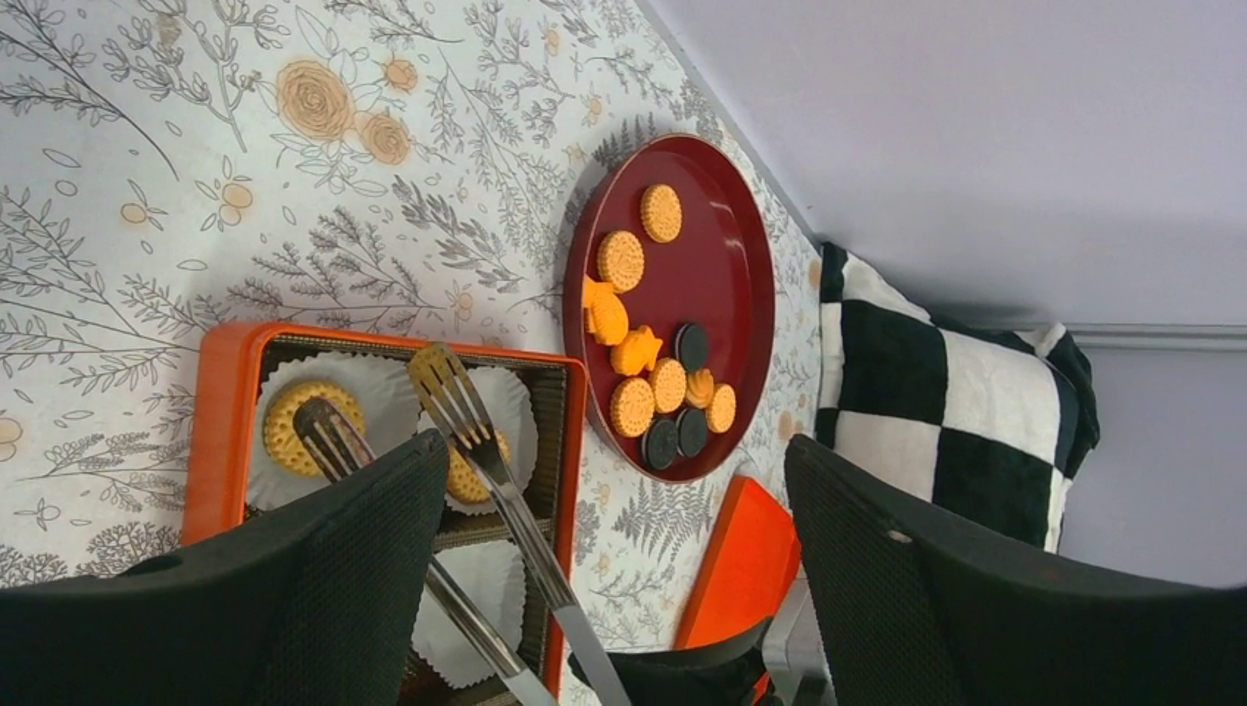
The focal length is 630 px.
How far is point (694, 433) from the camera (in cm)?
58.7
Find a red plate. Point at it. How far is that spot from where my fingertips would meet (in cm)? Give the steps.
Where the fingertips would meet: at (617, 439), depth ≈ 14.9 cm
Red plate: at (708, 286), depth ≈ 61.4 cm
Forward = object depth - fingertip depth = 61.4 - 14.9 = 46.5 cm
Right of the fingertips ≈ 8.1 cm
Down from the fingertips ≈ -9.0 cm
Distance = √(forward² + right² + down²) = √(46.5² + 8.1² + (-9.0)²) = 48.1 cm
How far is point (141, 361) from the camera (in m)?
0.271
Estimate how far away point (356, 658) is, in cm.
9.7
